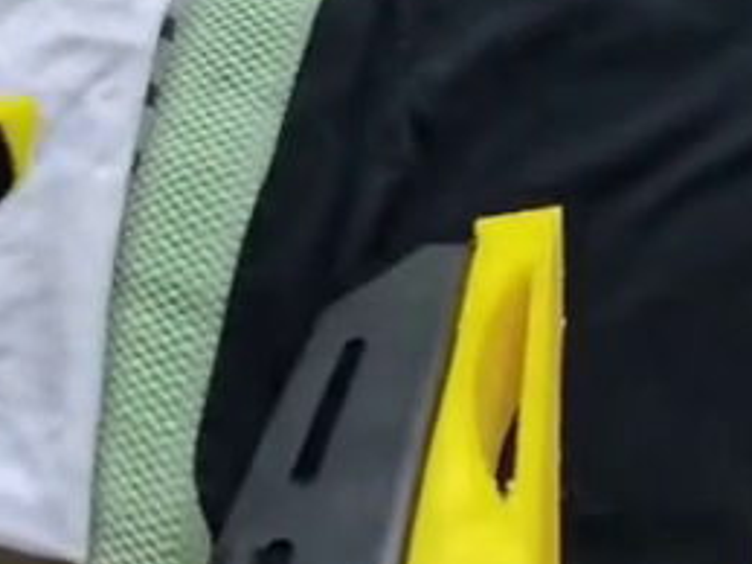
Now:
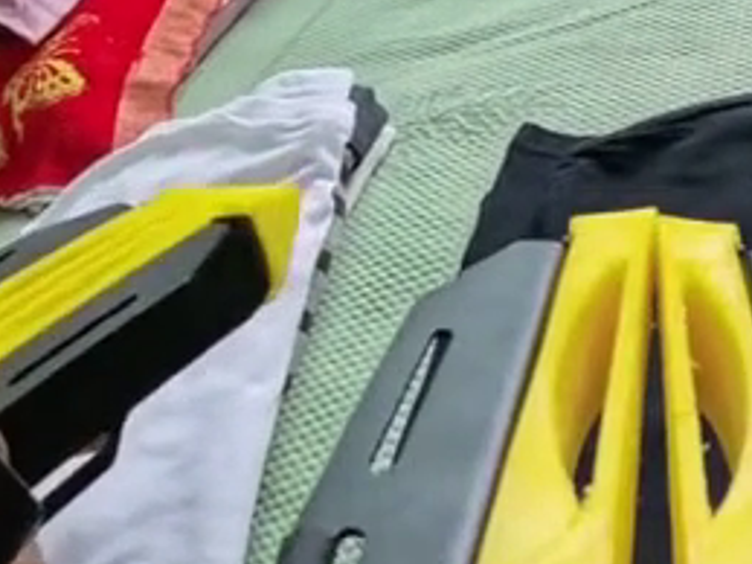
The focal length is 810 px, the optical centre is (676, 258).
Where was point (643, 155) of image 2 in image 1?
out of view
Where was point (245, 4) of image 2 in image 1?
out of view
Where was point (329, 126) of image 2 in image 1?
out of view
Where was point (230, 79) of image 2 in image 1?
out of view
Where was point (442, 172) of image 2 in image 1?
out of view
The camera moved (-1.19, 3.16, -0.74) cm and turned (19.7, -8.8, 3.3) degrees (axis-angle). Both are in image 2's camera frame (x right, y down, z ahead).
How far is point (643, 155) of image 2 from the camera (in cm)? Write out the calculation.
Same point in image 1: out of view, so can't triangulate
Depth by eye: about 45.3 cm
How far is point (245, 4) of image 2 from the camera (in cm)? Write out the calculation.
Same point in image 1: out of view, so can't triangulate
Depth by eye: about 82.6 cm
